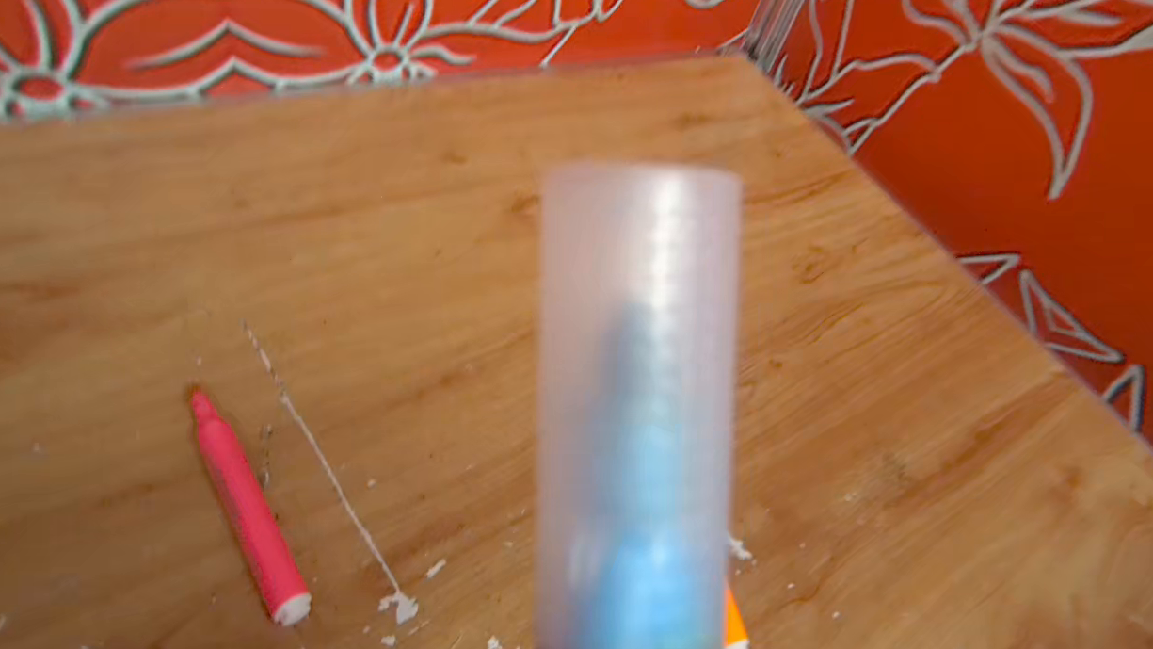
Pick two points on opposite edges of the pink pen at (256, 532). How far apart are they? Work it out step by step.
Actual size ≈ 12.0 cm
Edges: (192, 392), (298, 621)
Size in pixels = sqrt((298 - 192)^2 + (621 - 392)^2) = 252 px
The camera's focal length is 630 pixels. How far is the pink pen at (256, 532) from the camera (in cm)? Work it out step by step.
Distance from the camera = focal length * actual size / size in pixels = 630 * 12.0 / 252 = 30.0 cm
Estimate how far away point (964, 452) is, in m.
0.446
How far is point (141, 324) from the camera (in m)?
0.337
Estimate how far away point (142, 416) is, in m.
0.309
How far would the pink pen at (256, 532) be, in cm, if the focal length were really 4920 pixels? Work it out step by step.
Distance from the camera = focal length * actual size / size in pixels = 4920 * 12.0 / 252 = 234.3 cm
